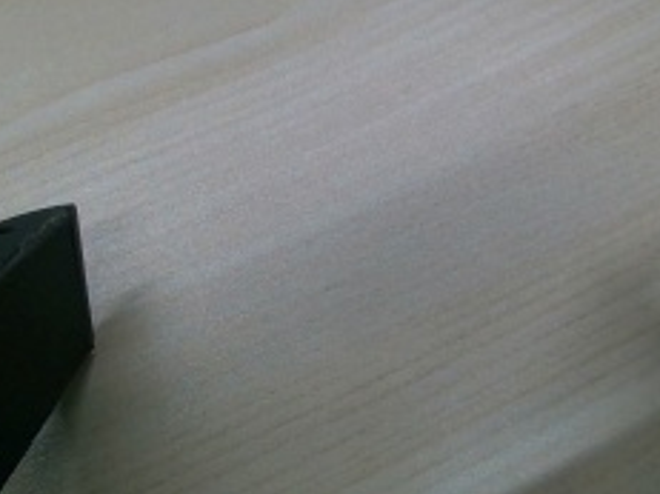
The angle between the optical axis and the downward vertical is 20°.
